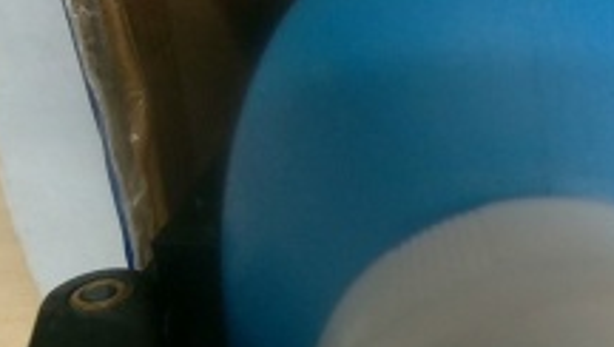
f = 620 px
How far away does the blue bottle @ x=498, y=86 sit from the point where this was shot? Use cm. Roughly 7.4 cm.
